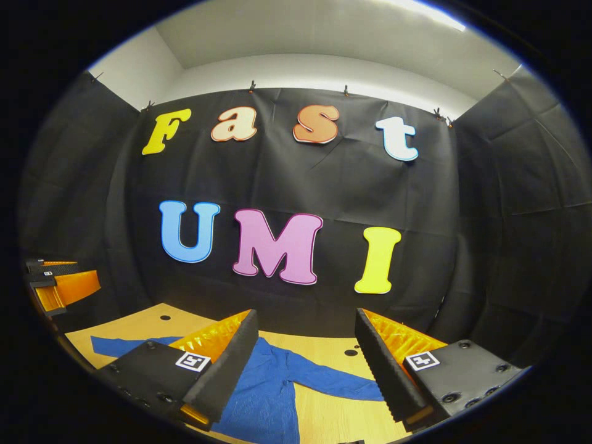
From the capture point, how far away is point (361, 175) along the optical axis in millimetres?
743

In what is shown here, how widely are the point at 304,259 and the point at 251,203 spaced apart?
12.75 inches

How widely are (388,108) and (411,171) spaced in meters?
0.401

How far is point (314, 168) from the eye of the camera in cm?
75.8

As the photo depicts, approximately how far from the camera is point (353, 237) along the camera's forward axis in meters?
0.737

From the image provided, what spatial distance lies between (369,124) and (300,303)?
94.6 centimetres

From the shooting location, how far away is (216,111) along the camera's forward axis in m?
0.814

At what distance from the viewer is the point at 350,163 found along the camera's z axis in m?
0.749

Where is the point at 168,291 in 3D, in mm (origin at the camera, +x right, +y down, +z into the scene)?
(-648, 388, 783)

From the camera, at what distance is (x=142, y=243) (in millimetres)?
777

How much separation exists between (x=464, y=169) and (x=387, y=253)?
0.646m

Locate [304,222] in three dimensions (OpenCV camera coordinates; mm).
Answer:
(31, 1, 746)

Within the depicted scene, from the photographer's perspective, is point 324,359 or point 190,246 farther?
point 190,246

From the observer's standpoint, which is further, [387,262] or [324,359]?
[387,262]

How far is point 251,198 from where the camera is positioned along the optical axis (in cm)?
77.1

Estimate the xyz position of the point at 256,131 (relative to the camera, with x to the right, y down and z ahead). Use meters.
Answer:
(-0.178, -0.458, 0.780)

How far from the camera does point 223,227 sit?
30.61 inches

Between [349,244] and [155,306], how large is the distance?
3.428ft

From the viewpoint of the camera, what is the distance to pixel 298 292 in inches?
29.51

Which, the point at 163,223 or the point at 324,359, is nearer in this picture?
the point at 324,359

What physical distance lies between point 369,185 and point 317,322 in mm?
689
